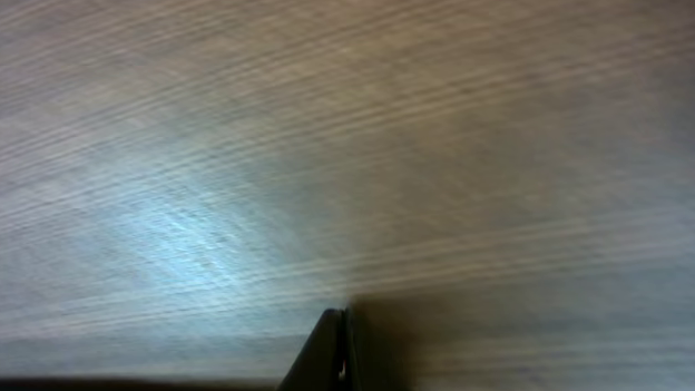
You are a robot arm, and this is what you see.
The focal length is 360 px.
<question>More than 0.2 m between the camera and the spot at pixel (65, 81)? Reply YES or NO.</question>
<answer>NO</answer>
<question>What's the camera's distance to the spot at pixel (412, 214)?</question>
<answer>roughly 0.095 m</answer>
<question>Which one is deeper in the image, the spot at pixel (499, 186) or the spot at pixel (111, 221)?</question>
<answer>the spot at pixel (111, 221)</answer>
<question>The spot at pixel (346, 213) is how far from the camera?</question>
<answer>roughly 0.099 m</answer>
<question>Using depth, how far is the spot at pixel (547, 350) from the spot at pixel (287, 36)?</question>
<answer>roughly 0.107 m</answer>
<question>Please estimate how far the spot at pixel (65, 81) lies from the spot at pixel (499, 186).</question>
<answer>roughly 0.142 m</answer>
